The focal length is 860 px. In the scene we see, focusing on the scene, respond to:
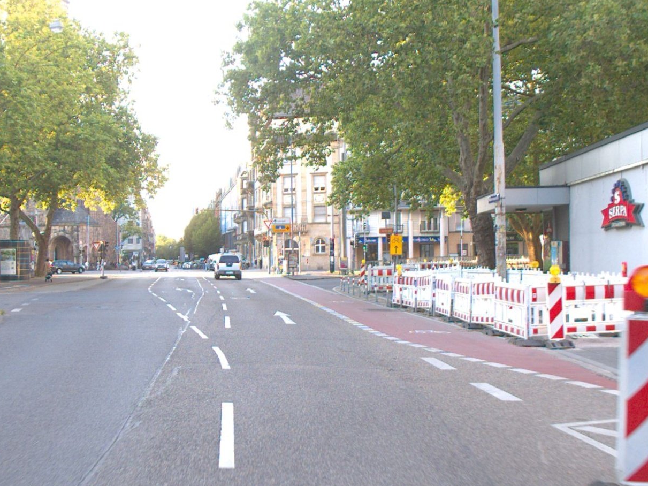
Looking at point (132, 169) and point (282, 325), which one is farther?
point (132, 169)

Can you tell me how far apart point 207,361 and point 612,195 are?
14.8 metres

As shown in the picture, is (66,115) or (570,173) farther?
(66,115)

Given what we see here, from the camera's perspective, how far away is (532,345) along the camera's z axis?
16.5 meters

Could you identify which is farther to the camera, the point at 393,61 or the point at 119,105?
the point at 119,105

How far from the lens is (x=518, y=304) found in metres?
17.3

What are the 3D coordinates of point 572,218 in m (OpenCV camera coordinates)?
(7.66, -0.72, 27.39)

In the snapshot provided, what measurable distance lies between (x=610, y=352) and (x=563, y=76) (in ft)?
49.5

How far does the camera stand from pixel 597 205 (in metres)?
25.3

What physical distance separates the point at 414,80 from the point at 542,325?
11202 millimetres

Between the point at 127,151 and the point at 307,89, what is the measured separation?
28.2 metres

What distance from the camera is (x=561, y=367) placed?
43.6 feet

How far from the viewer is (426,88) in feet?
84.4

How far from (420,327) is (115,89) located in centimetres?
4861

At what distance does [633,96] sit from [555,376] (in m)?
17.7

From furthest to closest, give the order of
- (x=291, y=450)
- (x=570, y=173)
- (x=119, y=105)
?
1. (x=119, y=105)
2. (x=570, y=173)
3. (x=291, y=450)

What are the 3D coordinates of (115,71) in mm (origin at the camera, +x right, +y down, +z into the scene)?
(-15510, -12182, 63519)

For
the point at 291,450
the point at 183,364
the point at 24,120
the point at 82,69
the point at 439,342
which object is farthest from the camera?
the point at 82,69

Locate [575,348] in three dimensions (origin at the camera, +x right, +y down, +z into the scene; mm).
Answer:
(4540, 1816, 16014)

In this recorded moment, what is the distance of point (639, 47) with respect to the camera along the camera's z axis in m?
23.6

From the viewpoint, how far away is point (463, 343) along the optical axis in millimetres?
16835

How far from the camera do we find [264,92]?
3744 centimetres

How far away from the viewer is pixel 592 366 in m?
13.7
